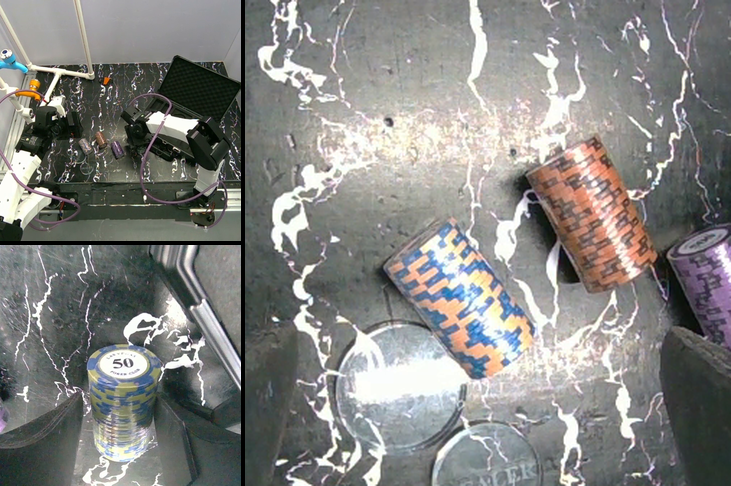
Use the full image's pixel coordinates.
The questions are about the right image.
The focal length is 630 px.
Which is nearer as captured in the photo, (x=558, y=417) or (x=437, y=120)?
(x=437, y=120)

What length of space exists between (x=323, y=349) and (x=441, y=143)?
115 mm

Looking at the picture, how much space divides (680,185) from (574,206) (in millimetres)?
87

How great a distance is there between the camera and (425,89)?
12.09 inches

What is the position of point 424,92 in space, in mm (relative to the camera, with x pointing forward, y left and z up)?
(307, 31, 73)

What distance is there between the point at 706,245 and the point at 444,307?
0.139 m

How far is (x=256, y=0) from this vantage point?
11.23 inches

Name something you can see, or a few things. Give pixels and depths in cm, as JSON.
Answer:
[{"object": "plain disc", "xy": [398, 385], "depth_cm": 30.4}]

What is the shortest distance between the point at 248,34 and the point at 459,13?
0.100 meters

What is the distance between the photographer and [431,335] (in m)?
0.308

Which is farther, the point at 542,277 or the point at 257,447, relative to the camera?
the point at 542,277

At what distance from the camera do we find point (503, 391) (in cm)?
32.1

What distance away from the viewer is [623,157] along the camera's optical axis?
0.337 m

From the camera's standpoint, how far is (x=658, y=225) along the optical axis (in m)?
0.343

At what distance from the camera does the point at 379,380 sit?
0.301 m

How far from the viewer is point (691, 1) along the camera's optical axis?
34.5 cm

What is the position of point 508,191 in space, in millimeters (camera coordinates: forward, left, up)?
(319, -10, 26)
